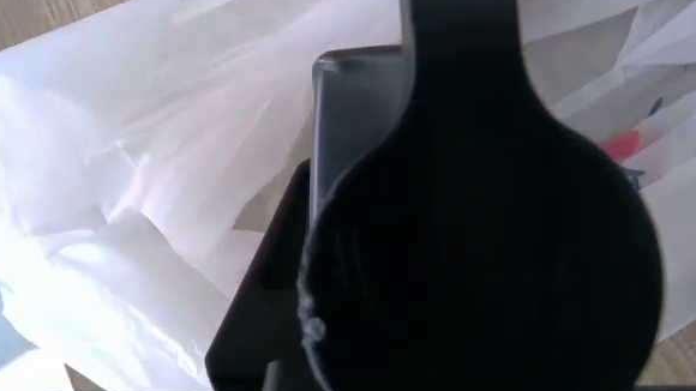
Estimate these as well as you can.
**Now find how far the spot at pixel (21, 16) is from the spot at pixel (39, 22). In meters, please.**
0.013 m

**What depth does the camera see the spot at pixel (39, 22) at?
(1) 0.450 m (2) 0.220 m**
2

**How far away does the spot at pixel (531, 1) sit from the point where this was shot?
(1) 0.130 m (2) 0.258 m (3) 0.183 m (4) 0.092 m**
3

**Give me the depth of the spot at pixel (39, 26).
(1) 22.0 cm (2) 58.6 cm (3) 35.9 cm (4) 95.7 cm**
1

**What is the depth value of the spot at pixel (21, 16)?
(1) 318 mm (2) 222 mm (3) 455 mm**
2

